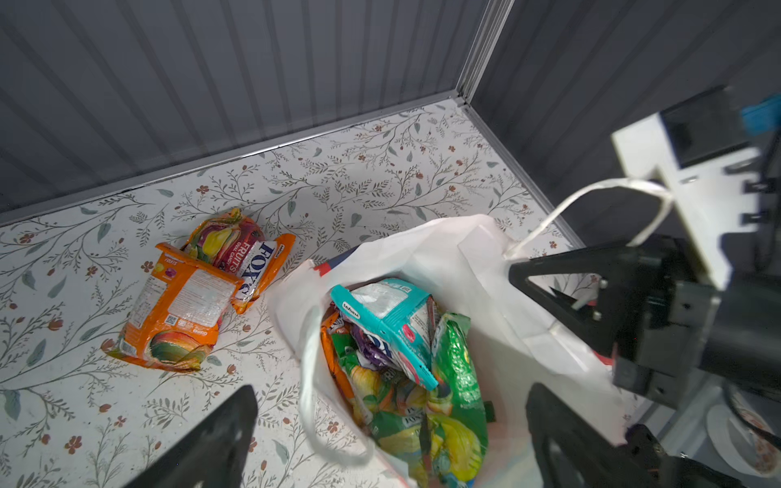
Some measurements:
Looking at this frame, how far are the fingertips from the teal crinkly packet seen at (393, 325)? A rough figure will do.
The teal crinkly packet seen at (393, 325) is located 16 cm from the end effector's fingertips.
I need to line up with the orange crinkly packet seen at (182, 312). How far sideways? A rough figure will do.
The lateral move that lines the hand up with the orange crinkly packet seen at (182, 312) is 27 cm to the left.
How far does the TCP still need to travel forward to reach the level of the orange crinkly packet seen at (182, 312)? A rough figure will do.
Moving straight along its axis, the tool tip reaches the level of the orange crinkly packet seen at (182, 312) after 22 cm.
